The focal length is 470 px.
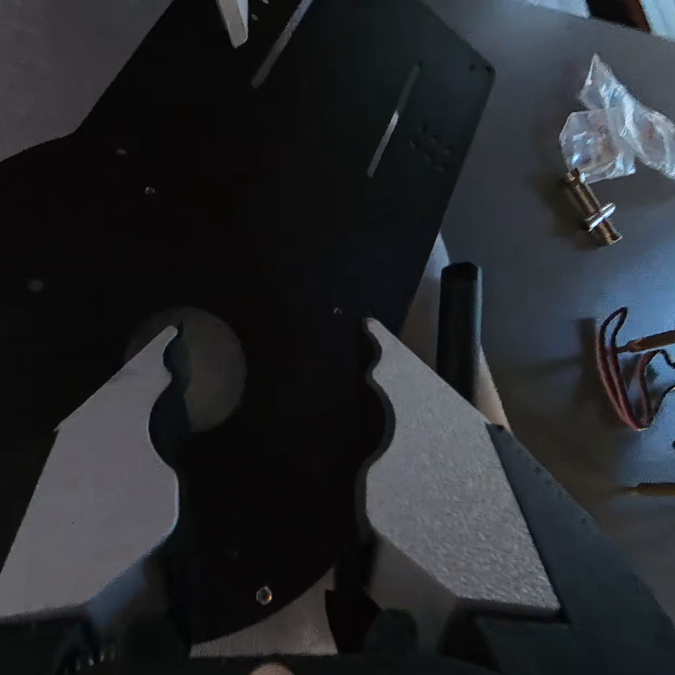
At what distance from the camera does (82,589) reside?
0.190ft

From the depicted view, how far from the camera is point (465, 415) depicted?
9.9cm

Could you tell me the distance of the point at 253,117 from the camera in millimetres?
174

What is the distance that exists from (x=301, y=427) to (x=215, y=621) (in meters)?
0.064

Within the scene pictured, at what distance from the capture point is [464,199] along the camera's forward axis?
0.249m

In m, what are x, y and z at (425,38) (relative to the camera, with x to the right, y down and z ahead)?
(0.036, -0.130, 0.224)

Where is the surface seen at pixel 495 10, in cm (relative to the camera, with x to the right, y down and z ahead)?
(8.8, -18.8, 30.3)

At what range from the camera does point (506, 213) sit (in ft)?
0.853

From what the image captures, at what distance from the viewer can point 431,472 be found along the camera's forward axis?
84 millimetres

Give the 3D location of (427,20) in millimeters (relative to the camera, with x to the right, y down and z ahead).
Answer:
(37, -139, 227)

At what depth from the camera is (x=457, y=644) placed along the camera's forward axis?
0.064 metres

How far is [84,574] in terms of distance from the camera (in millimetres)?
60

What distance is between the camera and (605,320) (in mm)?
265
